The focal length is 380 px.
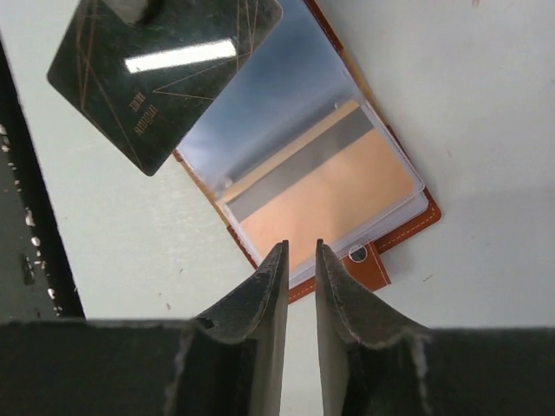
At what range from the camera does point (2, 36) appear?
0.696ft

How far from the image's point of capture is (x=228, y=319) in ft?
0.253

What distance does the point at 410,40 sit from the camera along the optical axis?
18.2 centimetres

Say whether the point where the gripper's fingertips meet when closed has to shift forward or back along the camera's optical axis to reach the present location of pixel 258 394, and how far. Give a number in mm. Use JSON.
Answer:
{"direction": "back", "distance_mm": 92}

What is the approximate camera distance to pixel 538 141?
0.182 m

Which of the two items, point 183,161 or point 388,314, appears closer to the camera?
point 388,314

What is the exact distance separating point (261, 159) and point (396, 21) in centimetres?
9.6

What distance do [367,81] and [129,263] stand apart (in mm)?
171

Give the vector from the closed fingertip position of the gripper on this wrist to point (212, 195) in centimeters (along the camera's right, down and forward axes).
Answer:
(-4.4, -2.4, 5.5)

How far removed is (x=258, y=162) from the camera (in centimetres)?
19.4

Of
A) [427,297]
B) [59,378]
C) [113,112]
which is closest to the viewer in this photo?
[59,378]

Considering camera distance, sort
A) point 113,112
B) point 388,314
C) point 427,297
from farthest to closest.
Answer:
point 427,297 → point 113,112 → point 388,314

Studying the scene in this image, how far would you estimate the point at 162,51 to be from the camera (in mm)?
124

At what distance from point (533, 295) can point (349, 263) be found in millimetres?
107

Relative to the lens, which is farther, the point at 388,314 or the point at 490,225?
the point at 490,225

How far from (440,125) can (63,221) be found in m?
0.220

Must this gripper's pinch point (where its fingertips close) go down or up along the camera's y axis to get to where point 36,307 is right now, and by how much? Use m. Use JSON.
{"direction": "down", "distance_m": 0.045}

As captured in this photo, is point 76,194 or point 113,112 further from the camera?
point 76,194

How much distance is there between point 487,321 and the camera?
0.204 m

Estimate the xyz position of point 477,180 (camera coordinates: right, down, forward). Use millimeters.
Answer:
(106, -15, 190)

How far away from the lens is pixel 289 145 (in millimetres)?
189

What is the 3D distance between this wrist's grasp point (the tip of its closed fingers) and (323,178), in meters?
0.052

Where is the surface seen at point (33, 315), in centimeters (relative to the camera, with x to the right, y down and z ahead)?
(-15.2, 6.7, 24.3)

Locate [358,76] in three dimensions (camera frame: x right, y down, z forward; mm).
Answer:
(42, -67, 188)

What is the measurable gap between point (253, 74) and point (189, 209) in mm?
82

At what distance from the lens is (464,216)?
0.639ft

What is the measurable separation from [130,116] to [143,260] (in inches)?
4.43
